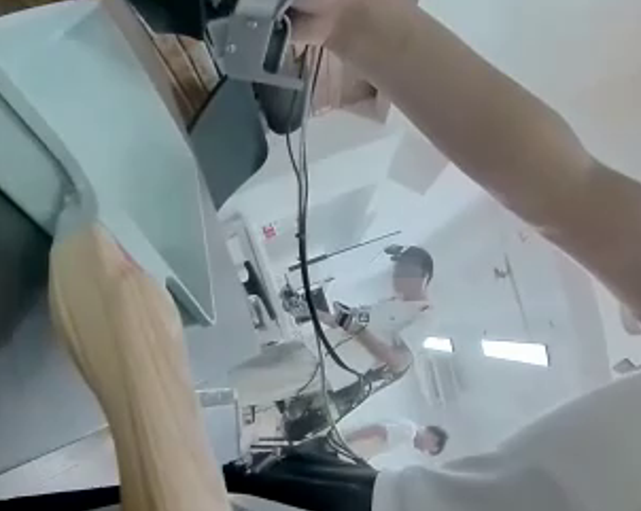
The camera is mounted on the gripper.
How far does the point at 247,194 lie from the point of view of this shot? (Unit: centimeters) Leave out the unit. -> 130.3
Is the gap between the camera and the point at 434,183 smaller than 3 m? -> Yes.
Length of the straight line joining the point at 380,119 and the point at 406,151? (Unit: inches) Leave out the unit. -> 8.0
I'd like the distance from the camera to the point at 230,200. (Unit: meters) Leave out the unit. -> 1.271
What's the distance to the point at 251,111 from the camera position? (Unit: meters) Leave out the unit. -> 1.001
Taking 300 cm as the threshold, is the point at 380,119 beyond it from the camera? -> No.
